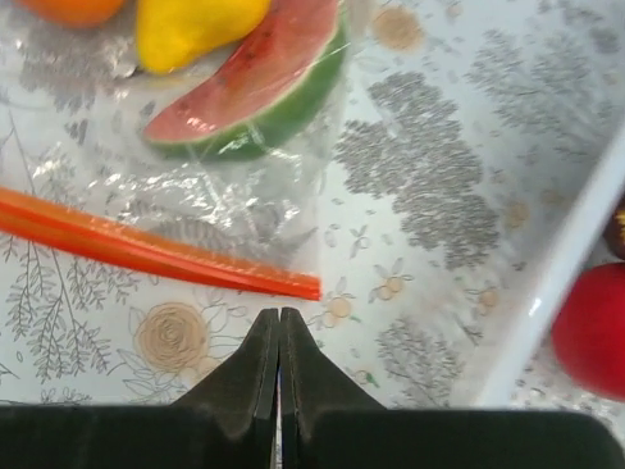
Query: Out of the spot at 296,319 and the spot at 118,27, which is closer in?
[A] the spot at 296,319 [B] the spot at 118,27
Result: [A]
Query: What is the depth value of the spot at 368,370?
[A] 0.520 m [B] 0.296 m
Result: [B]
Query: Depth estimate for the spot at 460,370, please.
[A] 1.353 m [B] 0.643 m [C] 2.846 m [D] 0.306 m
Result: [D]
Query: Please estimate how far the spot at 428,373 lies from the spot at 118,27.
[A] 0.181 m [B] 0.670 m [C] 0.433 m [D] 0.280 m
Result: [D]
